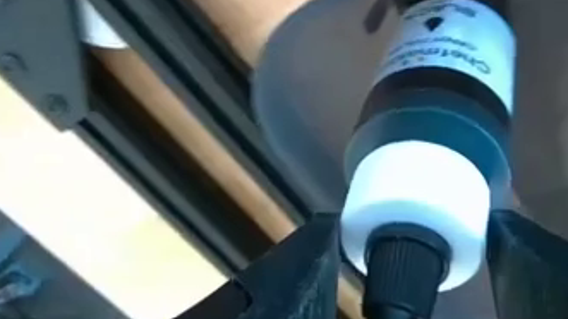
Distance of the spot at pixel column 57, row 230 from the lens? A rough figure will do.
31 cm
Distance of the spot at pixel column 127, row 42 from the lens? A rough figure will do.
19 cm
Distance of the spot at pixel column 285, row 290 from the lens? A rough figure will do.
7 cm
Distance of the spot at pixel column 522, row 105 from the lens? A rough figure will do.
17 cm
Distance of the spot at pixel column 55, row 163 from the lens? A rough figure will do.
27 cm
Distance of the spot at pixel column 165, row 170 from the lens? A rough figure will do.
23 cm
